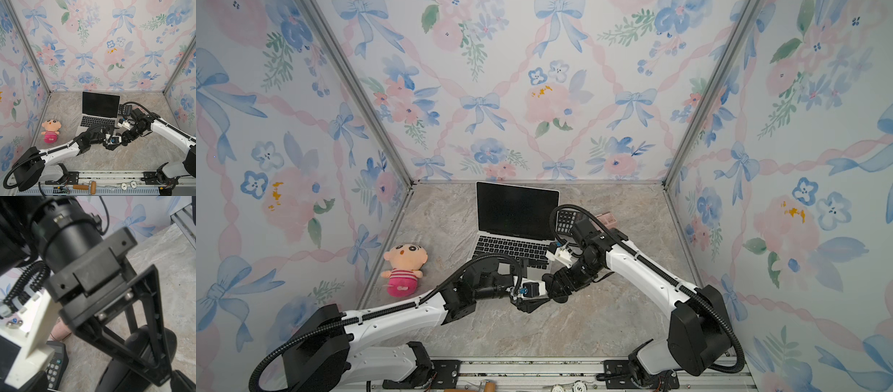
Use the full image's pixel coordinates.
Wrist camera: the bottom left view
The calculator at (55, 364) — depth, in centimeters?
37.2 centimeters
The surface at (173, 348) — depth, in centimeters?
10.3 centimeters
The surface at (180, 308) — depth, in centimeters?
26.8 centimeters
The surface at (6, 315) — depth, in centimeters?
12.6 centimeters
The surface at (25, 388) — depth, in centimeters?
7.4 centimeters
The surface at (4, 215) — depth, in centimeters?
12.2 centimeters
